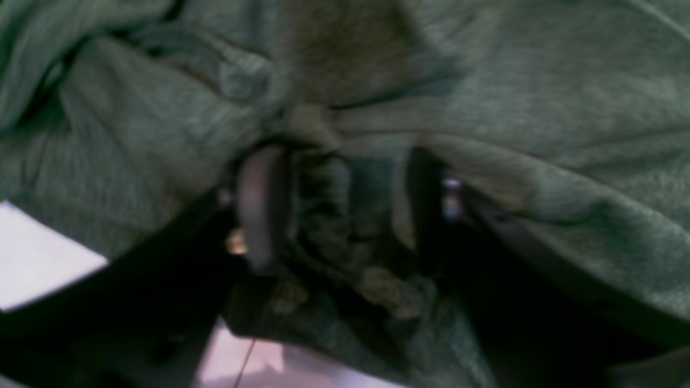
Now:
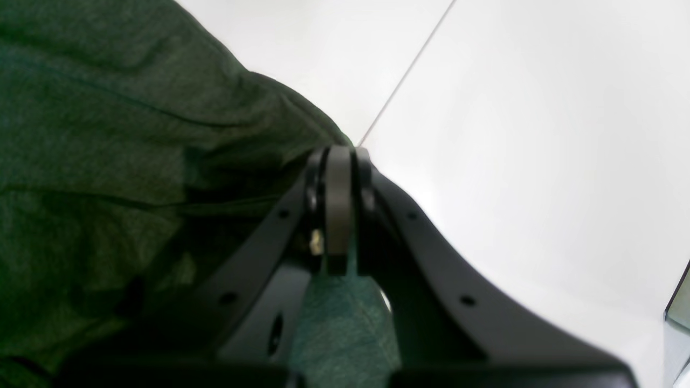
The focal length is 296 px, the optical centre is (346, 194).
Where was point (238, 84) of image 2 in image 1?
out of view
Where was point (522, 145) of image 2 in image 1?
out of view
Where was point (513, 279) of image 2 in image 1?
out of view
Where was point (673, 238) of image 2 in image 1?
out of view
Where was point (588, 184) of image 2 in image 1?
out of view
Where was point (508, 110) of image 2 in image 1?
out of view
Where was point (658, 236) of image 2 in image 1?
out of view
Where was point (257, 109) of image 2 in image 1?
out of view
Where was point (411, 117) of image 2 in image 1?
out of view
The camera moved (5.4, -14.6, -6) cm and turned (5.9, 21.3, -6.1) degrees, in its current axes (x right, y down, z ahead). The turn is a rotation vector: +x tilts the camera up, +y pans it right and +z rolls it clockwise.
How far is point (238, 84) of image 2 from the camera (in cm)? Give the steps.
In image 1: out of view, so can't triangulate
Depth ≈ 12.7 cm
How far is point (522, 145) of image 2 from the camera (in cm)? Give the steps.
In image 1: out of view, so can't triangulate
Depth ≈ 19.2 cm
